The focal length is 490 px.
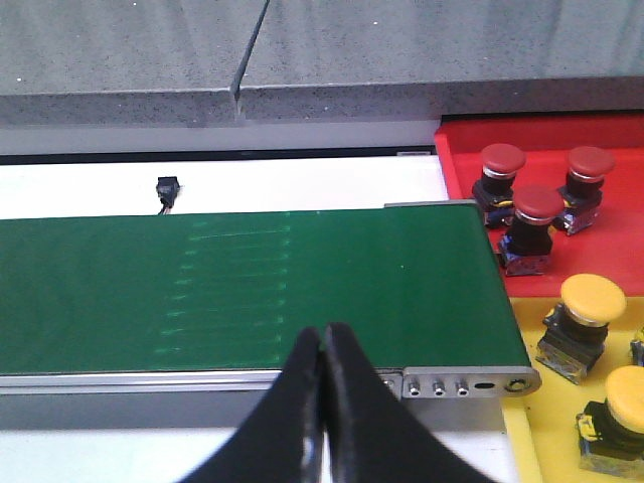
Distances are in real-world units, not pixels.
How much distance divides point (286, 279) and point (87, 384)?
5.63 inches

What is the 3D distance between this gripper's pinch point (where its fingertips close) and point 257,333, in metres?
0.214

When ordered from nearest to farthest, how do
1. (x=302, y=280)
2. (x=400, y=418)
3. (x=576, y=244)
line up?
(x=400, y=418) < (x=302, y=280) < (x=576, y=244)

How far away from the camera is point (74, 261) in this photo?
38.2 centimetres

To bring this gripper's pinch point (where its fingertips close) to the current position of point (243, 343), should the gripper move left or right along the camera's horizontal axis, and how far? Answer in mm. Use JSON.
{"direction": "left", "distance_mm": 52}

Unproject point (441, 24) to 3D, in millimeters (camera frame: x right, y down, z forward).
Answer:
(150, -252, 612)

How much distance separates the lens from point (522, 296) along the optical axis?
38.4cm

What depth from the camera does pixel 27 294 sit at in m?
0.360

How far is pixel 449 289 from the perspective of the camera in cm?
34.1

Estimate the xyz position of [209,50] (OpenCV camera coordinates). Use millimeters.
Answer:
(-129, -212, 589)

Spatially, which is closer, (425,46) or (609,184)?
(609,184)

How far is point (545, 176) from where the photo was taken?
0.529 m

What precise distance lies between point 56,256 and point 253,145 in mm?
265

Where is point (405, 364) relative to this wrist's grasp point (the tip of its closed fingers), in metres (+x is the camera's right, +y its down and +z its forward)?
(0.049, 0.050, 0.184)

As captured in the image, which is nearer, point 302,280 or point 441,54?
point 302,280

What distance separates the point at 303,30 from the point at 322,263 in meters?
0.376

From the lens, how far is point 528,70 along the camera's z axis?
1.677 ft

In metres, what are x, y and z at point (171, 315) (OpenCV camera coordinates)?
(-0.100, 0.058, 0.338)

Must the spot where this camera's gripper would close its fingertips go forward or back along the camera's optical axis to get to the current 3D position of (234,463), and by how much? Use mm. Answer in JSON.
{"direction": "back", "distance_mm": 52}

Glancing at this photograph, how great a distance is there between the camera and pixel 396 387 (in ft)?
0.999

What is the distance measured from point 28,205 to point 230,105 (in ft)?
0.818

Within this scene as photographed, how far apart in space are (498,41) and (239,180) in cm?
33.3

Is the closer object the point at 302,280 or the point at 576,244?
the point at 302,280

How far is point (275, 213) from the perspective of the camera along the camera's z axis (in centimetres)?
40.7

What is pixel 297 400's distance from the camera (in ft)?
0.264

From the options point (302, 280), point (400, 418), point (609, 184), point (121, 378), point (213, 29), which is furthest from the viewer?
point (213, 29)

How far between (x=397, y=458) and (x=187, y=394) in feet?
0.927
